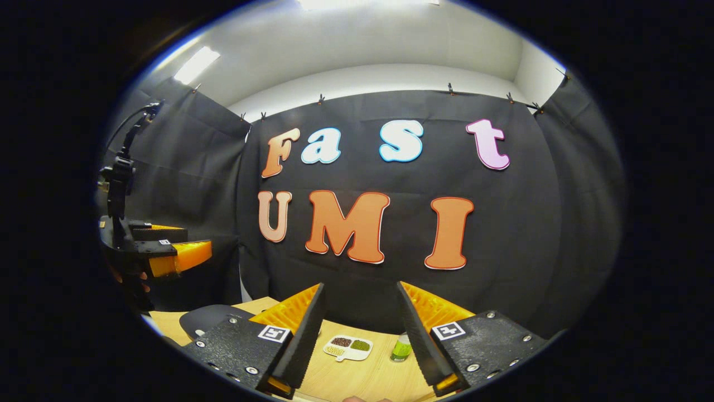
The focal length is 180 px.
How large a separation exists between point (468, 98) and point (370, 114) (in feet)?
1.778

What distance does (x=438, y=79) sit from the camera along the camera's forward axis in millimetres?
854

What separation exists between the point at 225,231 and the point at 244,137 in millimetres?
744

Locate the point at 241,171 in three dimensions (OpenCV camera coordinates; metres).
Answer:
(-0.754, -0.248, 0.956)

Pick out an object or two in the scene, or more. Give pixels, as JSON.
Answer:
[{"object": "small green bottle", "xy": [400, 349]}]

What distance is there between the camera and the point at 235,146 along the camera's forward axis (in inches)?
36.12

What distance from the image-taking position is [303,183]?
775 mm

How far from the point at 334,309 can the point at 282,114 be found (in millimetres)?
1279

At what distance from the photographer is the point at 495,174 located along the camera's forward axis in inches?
21.01

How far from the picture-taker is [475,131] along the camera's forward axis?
0.588 m

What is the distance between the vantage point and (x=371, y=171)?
690 millimetres

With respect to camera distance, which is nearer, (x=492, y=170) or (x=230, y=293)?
(x=492, y=170)

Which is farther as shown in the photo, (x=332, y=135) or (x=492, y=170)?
(x=332, y=135)

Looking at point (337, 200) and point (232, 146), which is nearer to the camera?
point (337, 200)

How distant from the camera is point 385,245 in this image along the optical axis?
0.620 m

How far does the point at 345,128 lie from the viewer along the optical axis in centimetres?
76.9

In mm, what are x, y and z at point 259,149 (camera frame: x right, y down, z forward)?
(-614, -388, 938)

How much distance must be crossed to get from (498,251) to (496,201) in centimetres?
20.7
